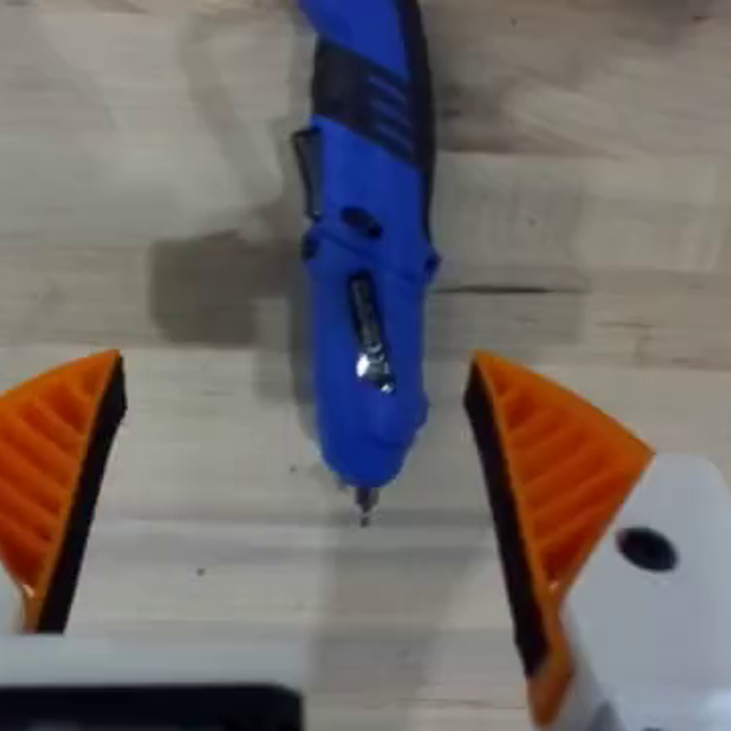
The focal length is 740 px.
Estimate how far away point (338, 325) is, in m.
0.306
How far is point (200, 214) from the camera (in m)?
0.328
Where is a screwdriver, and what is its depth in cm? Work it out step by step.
Position in the image: (362, 267)
Edge pixels: (303, 256), (435, 254)
Span in pixels = √((435 - 303)² + (256 - 254)²) = 132 px
Real span ≈ 5.4 cm
Depth = focal length × real span / span in pixels = 740 × 5.4 / 132 = 30.3 cm
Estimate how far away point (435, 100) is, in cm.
32.0
